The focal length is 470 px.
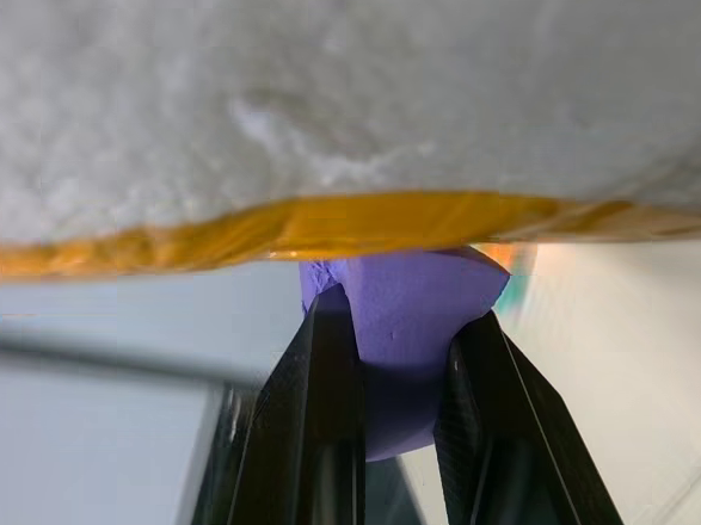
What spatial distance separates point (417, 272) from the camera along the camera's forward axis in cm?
6.5

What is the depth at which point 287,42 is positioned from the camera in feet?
0.20

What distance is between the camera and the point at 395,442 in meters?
0.08

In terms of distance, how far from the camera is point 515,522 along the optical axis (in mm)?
63

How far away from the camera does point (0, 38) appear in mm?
62

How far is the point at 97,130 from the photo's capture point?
6.8cm

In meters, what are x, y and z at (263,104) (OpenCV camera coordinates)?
(-0.012, -0.021, 0.064)

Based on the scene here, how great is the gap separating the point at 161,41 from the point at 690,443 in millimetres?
279

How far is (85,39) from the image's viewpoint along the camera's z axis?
0.06m

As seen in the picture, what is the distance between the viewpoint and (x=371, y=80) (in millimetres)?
61

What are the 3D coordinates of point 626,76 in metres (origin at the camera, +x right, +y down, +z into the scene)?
(0.036, -0.024, 0.061)

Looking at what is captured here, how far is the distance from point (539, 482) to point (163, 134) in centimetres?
7.0

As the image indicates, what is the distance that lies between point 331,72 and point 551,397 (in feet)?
0.18

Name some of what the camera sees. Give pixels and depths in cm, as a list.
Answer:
- purple knob (400, 310): 6.7 cm

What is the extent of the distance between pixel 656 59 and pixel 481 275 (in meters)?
0.04
